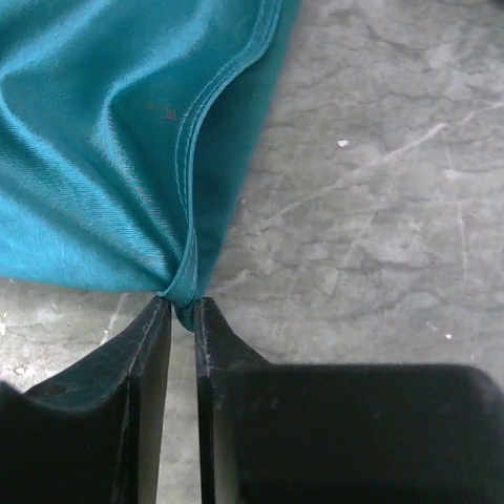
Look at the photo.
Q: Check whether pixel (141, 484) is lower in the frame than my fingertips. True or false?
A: True.
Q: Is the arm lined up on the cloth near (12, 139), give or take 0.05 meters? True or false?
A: false
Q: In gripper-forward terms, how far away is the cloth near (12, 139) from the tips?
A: Still 5.5 centimeters.
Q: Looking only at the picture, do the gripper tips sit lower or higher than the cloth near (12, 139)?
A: In the picture, the gripper tips appear lower than the cloth near (12, 139).
